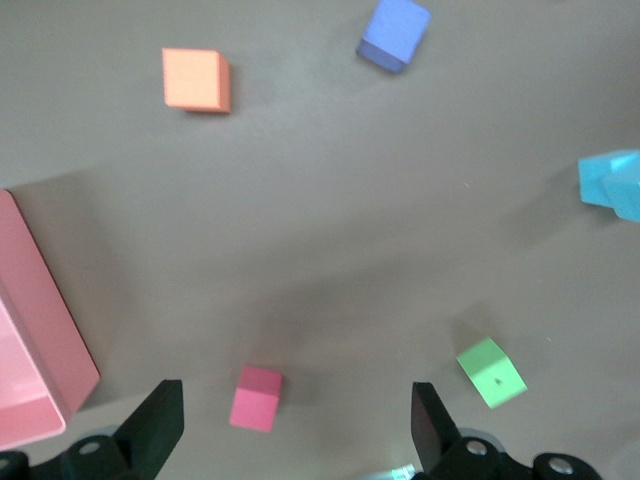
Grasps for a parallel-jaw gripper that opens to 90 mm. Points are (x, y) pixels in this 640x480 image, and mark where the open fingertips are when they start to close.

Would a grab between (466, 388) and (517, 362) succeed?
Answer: Yes

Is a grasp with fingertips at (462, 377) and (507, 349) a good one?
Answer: Yes

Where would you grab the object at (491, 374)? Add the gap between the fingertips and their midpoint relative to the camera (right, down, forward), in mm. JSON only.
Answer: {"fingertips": [[466, 384], [513, 357]], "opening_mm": 80, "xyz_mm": [246, 188, 569]}

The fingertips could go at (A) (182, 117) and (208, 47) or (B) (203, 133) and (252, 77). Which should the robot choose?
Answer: A

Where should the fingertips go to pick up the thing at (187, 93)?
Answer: [[191, 45], [206, 120]]

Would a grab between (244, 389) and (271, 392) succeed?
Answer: No

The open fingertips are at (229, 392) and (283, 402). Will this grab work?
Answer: Yes

